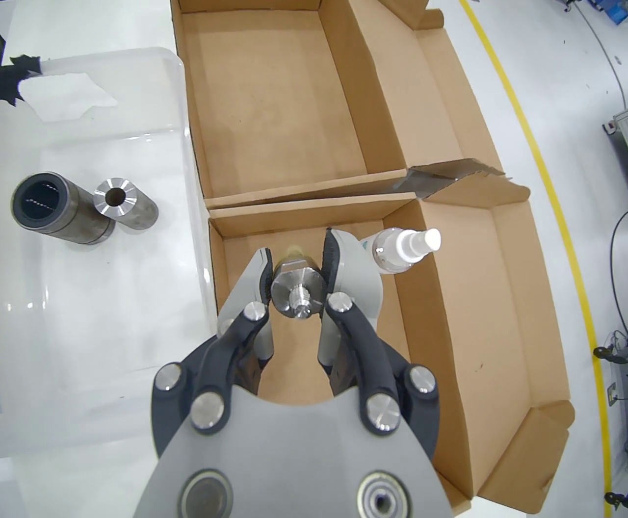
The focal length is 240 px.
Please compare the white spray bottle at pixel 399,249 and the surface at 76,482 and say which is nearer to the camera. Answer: The white spray bottle at pixel 399,249.
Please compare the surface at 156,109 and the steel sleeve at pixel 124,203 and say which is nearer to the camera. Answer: The steel sleeve at pixel 124,203.
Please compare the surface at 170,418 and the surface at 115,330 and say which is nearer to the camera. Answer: The surface at 170,418.
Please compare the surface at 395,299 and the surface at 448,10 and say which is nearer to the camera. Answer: The surface at 395,299.
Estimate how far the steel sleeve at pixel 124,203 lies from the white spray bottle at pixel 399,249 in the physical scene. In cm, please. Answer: Roughly 24 cm.
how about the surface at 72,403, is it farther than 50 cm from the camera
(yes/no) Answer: No.
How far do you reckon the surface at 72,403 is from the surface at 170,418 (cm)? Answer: Roughly 28 cm.
